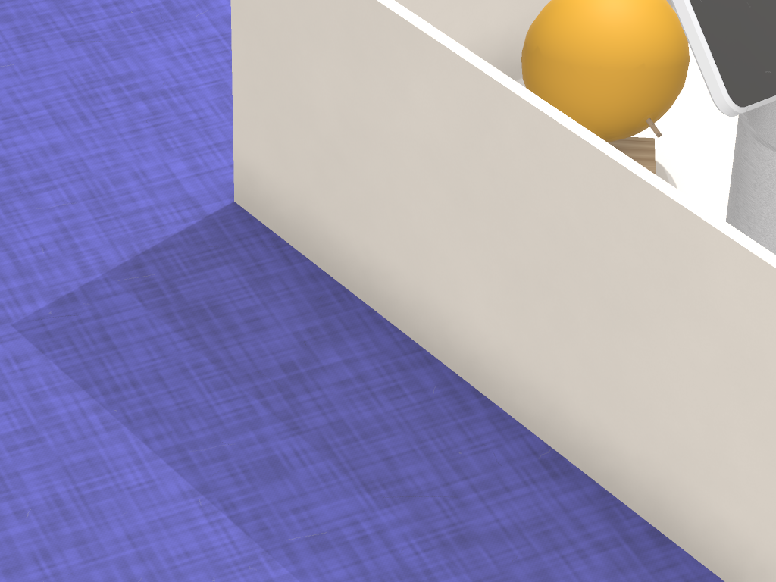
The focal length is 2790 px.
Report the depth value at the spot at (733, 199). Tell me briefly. Roughly 128 cm from the viewpoint.
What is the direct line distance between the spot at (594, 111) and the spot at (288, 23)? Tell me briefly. Around 16 cm.
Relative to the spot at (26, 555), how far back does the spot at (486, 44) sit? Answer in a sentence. Depth difference is 25 cm.
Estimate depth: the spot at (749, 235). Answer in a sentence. Its depth is about 127 cm.
